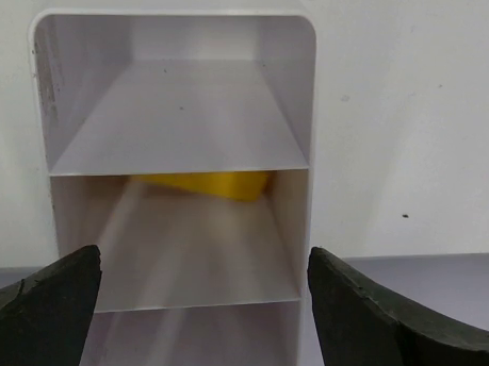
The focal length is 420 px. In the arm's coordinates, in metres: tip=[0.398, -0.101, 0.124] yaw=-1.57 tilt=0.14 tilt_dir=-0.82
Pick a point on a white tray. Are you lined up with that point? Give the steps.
White tray: pixel (44, 106)
Where the gripper would land: (187, 92)
Offset right in the picture: about -0.049 m
Offset up in the picture: about 0.043 m, ignoring height (the point only appears below the landing spot because of the viewpoint)
Picture right, in the arm's axes = (cos(yaw), sin(yaw)) = (cos(-1.57), sin(-1.57)) = (0.001, -1.000)
Picture up, in the arm's axes = (-sin(yaw), cos(yaw)) = (1.000, 0.001)
Move = offset right * picture right + offset up * picture up = -0.049 * (0.001, -1.000) + 0.043 * (1.000, 0.001) = (0.043, 0.049) m
Goal = tip + move = (0.398, -0.101) + (0.043, 0.049) = (0.441, -0.052) m
Distance to move = sqrt(0.043^2 + 0.049^2) = 0.065 m
Lined up (within 0.02 m)? 0.065 >= 0.02, so no
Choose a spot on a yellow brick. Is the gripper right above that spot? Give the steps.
Yellow brick: pixel (207, 183)
Where the gripper would land: (187, 92)
Offset right in the picture: about 0.006 m
Offset up in the picture: about -0.021 m
Picture right, in the arm's axes = (cos(yaw), sin(yaw)) = (cos(-1.57), sin(-1.57)) = (0.001, -1.000)
Picture up, in the arm's axes = (-sin(yaw), cos(yaw)) = (1.000, 0.001)
Move = offset right * picture right + offset up * picture up = 0.006 * (0.001, -1.000) + (-0.021) * (1.000, 0.001) = (-0.021, -0.006) m
Goal = tip + move = (0.398, -0.101) + (-0.021, -0.006) = (0.377, -0.107) m
Distance to move = sqrt((-0.021)^2 + (-0.006)^2) = 0.022 m
Lined up (within 0.02 m)? 0.022 >= 0.02, so no
